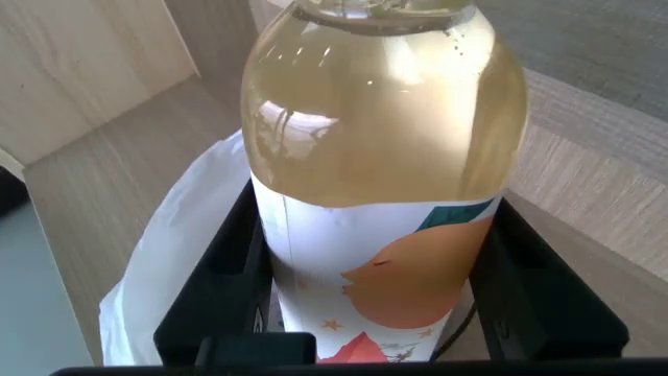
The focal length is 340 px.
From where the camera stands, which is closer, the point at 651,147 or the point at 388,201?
the point at 388,201

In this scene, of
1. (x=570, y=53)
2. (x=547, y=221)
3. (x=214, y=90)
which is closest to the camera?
(x=570, y=53)

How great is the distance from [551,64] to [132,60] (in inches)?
24.51

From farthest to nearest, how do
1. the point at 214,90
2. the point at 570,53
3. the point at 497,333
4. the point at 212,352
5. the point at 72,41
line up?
the point at 214,90
the point at 72,41
the point at 570,53
the point at 497,333
the point at 212,352

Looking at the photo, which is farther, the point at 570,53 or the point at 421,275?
the point at 570,53

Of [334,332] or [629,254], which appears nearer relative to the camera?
[334,332]

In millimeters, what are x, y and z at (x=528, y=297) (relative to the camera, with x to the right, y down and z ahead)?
(41, 23, 72)

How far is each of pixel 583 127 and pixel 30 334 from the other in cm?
152.5

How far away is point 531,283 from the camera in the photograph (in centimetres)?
7.5

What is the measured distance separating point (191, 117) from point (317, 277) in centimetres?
58.0

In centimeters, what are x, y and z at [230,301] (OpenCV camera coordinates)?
(-2.2, 2.4, 7.3)

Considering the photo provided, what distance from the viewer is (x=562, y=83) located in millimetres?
143

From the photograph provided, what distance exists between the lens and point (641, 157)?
134mm

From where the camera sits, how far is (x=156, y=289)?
1.042 ft

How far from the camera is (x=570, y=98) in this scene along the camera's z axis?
143mm

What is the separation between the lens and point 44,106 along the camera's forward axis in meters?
0.526

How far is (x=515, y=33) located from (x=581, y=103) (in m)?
0.053

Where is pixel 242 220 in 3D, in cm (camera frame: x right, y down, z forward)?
(-2.5, 0.9, 9.5)

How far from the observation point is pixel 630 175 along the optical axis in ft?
0.955

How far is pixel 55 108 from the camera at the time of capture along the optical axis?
537mm

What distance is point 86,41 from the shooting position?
0.515m

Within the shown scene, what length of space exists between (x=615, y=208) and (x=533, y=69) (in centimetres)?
25.4
